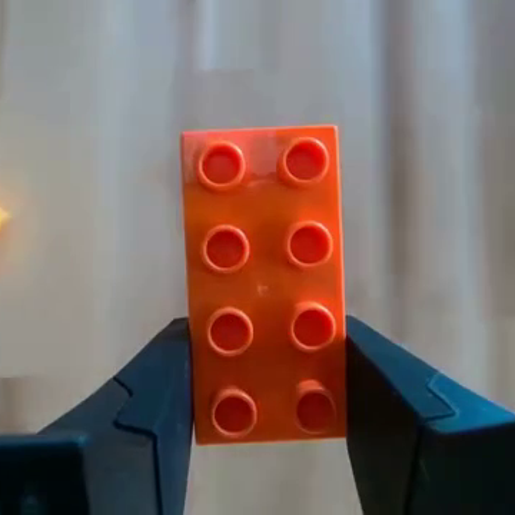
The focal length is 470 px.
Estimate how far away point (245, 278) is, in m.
0.09
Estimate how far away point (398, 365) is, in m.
0.08
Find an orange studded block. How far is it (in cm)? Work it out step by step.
Pixel: (259, 172)
Edges: (258, 128), (273, 440)
Apparent size = sqrt((273 - 258)**2 + (440 - 128)**2) = 312 px
True size ~ 6.1 cm
Depth = focal length * true size / apparent size = 470 * 6.1 / 312 = 9.2 cm
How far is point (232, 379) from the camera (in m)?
0.09
